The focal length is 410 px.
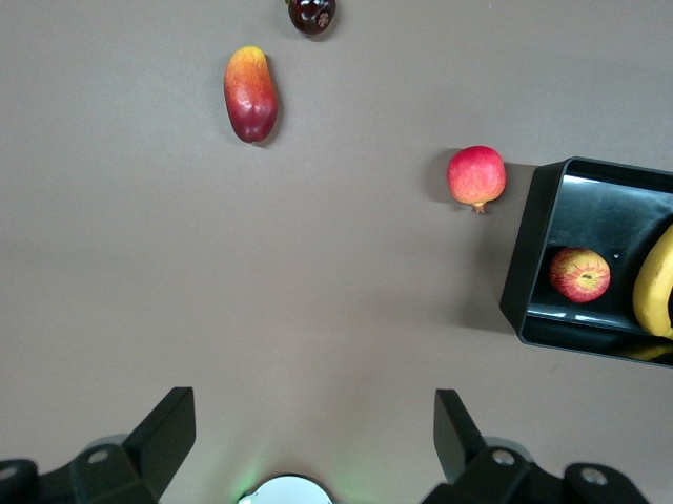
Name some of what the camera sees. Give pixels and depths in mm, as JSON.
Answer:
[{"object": "banana", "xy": [654, 289], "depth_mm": 570}, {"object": "apple", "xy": [579, 275], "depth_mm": 542}]

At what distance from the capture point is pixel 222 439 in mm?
690

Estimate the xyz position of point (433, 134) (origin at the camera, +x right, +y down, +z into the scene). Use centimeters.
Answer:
(13.3, -17.2, 57.5)

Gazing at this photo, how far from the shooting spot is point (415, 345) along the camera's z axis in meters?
0.64

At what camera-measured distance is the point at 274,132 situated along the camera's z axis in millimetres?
582

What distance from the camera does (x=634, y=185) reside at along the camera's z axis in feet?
1.90

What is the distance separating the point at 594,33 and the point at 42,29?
755 millimetres

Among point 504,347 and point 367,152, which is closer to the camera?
point 367,152

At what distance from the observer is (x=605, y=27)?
539mm

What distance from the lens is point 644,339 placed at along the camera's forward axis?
60.3 centimetres

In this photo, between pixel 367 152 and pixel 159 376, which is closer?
pixel 367 152

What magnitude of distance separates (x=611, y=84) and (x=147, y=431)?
26.58 inches

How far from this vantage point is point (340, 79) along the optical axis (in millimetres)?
564

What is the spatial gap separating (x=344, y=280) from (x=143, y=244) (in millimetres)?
314

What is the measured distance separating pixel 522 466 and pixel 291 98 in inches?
21.91

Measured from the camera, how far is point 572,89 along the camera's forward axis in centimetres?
55.7

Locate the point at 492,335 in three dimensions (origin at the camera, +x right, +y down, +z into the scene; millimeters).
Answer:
(239, 124, 635)

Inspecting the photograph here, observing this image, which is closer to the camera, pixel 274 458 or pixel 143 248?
pixel 143 248
